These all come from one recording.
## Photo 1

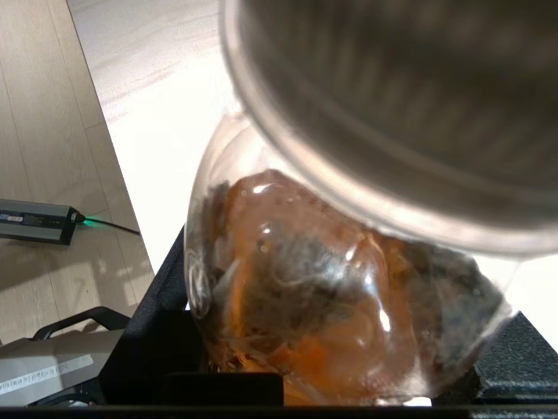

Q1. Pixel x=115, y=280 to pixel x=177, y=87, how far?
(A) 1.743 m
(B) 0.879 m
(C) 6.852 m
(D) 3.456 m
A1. (B) 0.879 m

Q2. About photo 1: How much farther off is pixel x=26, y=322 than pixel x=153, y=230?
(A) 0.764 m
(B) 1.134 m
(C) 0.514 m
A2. (A) 0.764 m

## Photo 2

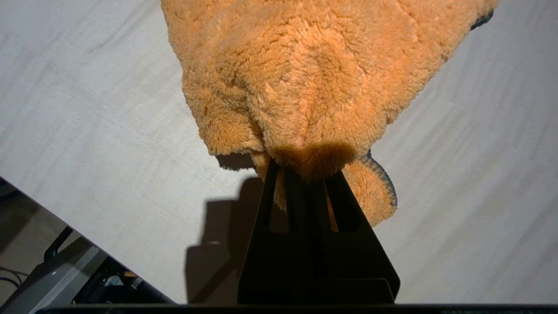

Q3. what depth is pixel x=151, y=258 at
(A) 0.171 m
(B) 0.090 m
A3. (A) 0.171 m

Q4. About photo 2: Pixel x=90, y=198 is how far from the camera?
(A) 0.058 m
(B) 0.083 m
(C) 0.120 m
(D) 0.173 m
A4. (D) 0.173 m

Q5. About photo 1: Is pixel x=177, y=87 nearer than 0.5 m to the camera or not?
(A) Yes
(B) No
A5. (A) Yes

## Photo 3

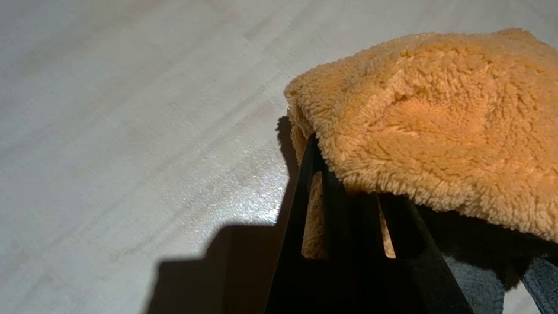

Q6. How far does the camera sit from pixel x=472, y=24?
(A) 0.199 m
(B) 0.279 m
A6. (A) 0.199 m

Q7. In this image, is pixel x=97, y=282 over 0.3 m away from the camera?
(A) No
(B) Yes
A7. (A) No

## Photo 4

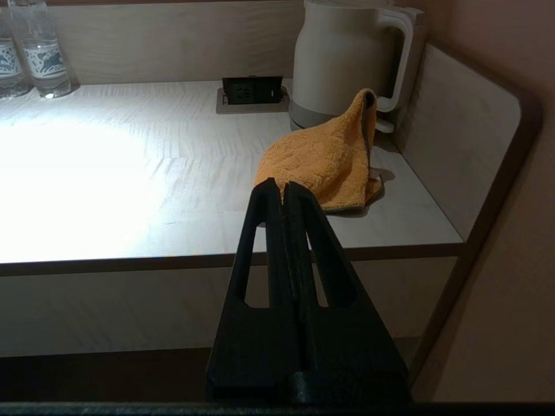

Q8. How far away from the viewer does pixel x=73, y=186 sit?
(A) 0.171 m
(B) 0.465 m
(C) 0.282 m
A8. (B) 0.465 m

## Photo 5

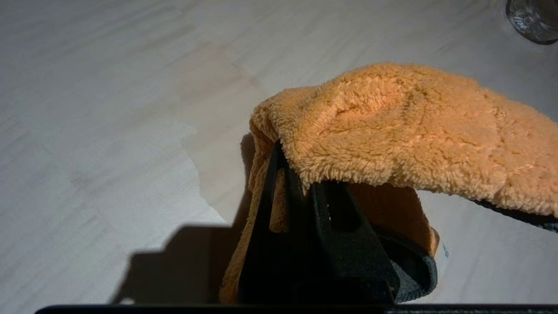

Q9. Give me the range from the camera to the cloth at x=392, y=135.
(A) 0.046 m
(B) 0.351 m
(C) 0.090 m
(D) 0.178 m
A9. (C) 0.090 m

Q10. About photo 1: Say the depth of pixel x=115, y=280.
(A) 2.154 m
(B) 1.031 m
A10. (B) 1.031 m

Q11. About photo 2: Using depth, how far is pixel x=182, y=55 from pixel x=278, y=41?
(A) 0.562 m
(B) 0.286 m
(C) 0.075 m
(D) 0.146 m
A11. (C) 0.075 m

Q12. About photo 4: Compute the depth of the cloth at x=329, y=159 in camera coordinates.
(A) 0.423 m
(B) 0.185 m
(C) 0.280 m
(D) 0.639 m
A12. (A) 0.423 m

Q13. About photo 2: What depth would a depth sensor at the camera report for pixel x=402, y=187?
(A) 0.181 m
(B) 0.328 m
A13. (A) 0.181 m

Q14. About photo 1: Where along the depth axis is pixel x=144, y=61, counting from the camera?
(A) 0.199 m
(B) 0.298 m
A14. (B) 0.298 m

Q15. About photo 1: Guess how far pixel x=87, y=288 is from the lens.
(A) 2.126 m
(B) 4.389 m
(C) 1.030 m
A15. (C) 1.030 m

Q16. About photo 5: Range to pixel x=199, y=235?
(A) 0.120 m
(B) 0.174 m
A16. (B) 0.174 m

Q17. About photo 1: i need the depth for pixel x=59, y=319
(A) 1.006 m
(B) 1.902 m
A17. (A) 1.006 m

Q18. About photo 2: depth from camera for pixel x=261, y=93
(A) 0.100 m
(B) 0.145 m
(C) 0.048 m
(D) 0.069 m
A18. (A) 0.100 m

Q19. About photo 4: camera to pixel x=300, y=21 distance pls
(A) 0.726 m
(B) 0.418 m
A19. (A) 0.726 m

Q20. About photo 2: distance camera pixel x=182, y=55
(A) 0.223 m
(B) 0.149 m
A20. (B) 0.149 m

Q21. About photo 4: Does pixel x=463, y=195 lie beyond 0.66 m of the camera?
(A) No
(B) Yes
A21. (A) No

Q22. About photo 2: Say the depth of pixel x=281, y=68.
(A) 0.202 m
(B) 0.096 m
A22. (B) 0.096 m

